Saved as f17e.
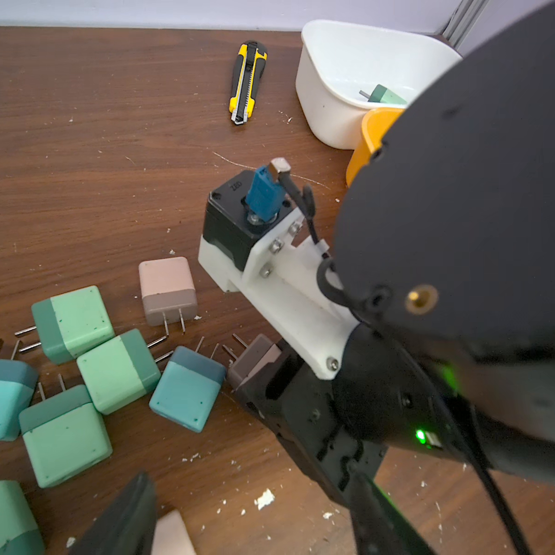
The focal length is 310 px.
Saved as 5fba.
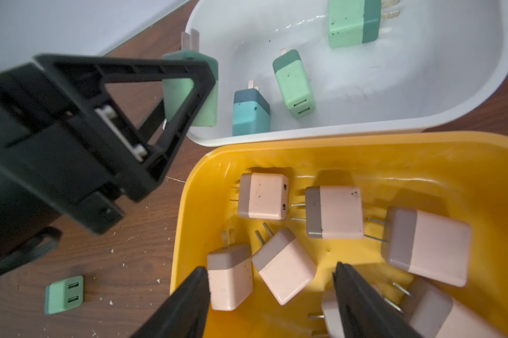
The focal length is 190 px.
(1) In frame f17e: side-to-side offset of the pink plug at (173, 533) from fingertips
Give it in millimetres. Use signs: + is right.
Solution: -43
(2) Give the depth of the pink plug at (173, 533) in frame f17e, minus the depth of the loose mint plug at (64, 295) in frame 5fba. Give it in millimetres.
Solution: -110
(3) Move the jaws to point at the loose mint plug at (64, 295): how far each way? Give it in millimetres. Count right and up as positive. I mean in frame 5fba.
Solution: (-304, -201)
